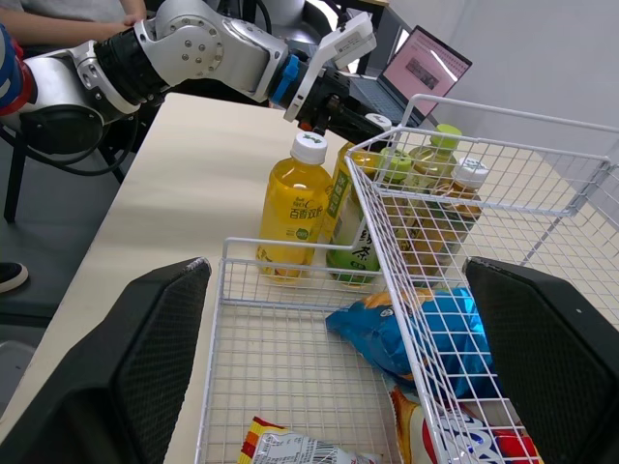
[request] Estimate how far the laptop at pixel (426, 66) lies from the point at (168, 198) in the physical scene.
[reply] Close to 936 millimetres.
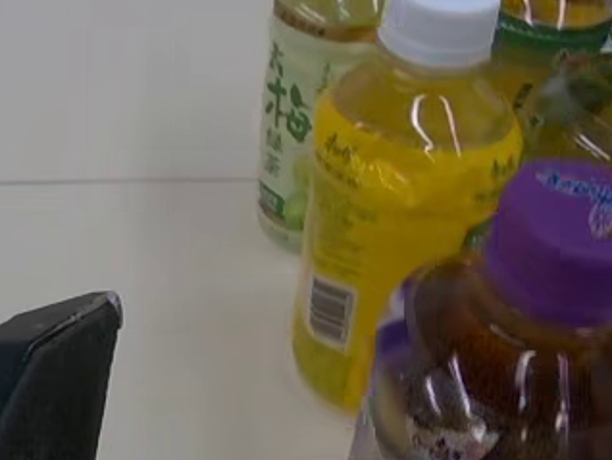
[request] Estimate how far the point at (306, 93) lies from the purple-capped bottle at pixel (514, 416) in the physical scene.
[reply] Close to 169 millimetres.
